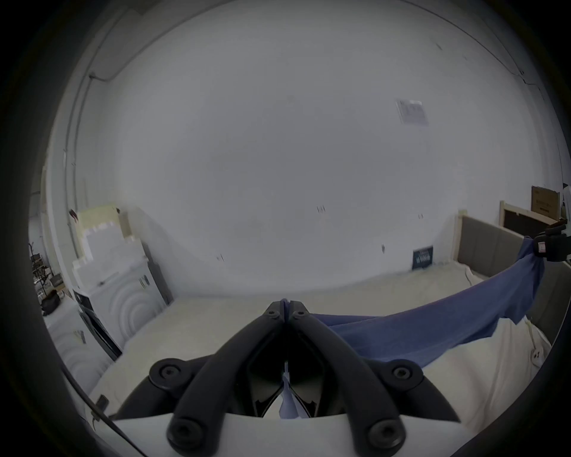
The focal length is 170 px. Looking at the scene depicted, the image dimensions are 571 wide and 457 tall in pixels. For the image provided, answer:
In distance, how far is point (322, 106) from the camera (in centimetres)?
71.4

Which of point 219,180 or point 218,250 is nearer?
point 219,180

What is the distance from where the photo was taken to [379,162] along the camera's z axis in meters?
0.752

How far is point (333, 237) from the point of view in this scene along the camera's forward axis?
87.8cm

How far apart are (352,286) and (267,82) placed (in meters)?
1.244

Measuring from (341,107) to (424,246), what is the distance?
37.51 inches

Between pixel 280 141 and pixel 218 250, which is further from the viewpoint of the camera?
pixel 218 250

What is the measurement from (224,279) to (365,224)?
36.20 inches

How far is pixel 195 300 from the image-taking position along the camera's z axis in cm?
95.0

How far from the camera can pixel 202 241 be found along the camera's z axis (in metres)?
0.978

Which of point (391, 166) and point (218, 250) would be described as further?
point (218, 250)

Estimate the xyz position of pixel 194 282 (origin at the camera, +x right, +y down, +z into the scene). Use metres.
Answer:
(-0.658, 0.393, 1.071)

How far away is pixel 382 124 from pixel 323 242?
735 mm

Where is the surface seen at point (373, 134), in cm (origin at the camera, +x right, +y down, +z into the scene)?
(46.0, -49.1, 71.8)

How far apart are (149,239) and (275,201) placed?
1.043 meters

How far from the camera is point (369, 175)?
2.546 feet

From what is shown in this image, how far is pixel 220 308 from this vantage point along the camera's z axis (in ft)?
2.838

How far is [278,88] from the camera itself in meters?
0.708

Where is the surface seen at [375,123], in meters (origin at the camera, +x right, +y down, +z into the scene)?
(0.473, -0.559, 0.699)

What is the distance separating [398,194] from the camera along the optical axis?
0.778 m

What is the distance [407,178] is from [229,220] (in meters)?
1.031
